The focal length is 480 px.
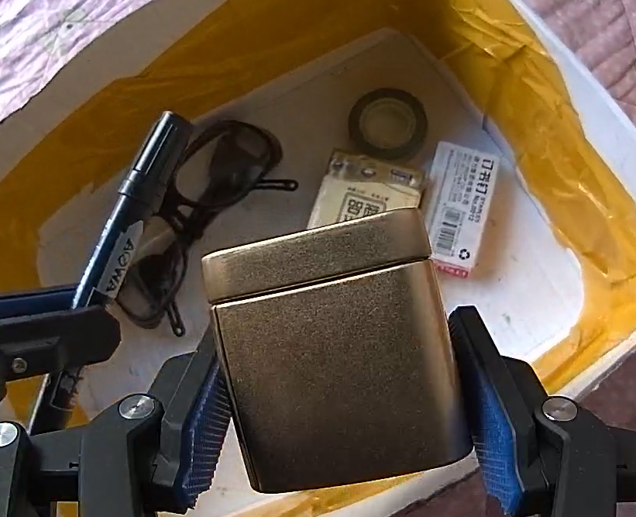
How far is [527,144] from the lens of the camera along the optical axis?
0.749 ft

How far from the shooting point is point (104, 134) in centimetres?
25.5

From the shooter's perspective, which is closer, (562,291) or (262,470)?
(262,470)

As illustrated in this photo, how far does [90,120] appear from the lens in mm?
239

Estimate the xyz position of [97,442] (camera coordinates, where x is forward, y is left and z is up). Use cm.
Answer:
(7.2, 3.8, -3.3)

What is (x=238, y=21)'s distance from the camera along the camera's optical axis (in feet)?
0.752

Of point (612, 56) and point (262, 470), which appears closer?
point (262, 470)

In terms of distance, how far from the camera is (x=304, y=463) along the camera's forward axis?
0.302 ft

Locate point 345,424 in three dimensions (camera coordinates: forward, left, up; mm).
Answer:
(90, -5, -33)

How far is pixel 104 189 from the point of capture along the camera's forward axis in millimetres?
297

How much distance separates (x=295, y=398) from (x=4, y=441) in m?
0.057

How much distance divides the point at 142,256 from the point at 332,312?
23.3cm

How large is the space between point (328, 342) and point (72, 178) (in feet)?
0.814

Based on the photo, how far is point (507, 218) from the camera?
0.261m

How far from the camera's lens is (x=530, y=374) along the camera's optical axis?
0.091 m

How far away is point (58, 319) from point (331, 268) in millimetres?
93

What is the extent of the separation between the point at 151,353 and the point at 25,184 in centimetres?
13.0

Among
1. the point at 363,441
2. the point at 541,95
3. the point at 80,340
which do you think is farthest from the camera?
the point at 541,95

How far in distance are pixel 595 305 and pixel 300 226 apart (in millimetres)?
174

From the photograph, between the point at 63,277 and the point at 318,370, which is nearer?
the point at 318,370

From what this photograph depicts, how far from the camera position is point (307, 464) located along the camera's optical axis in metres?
0.092

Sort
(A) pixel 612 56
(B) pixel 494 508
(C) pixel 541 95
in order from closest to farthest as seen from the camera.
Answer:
(C) pixel 541 95 < (B) pixel 494 508 < (A) pixel 612 56

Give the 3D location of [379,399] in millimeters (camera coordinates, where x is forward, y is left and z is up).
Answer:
(89, -12, -27)
